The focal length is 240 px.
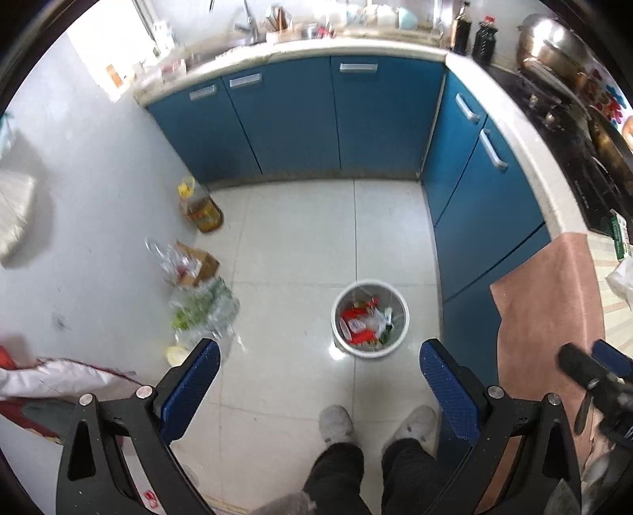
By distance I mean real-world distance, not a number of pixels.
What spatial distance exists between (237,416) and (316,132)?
4.217ft

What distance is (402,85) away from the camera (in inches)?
26.02

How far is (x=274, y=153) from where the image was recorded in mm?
1056

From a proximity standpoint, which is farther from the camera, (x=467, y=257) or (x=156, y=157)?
(x=156, y=157)

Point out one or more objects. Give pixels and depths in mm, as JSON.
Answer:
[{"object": "pale tiled floor", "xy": [293, 246], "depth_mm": 1155}]

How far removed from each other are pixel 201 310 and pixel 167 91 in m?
0.959

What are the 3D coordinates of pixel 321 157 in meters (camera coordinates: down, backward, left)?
(-0.537, -1.081, -0.015)

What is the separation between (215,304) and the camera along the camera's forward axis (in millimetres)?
1006

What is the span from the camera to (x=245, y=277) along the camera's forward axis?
3.696 feet

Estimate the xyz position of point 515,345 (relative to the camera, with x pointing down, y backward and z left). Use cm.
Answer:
(15.0, -34.4, -39.1)

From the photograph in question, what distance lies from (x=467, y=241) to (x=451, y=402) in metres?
0.719

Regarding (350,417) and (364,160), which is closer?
(350,417)

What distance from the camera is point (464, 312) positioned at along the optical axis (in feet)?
2.181

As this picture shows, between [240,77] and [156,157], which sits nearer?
[240,77]

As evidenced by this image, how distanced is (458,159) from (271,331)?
992 millimetres

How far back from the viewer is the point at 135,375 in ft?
2.359

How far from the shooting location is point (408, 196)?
1.177 metres

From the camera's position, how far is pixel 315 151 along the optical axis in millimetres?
1040
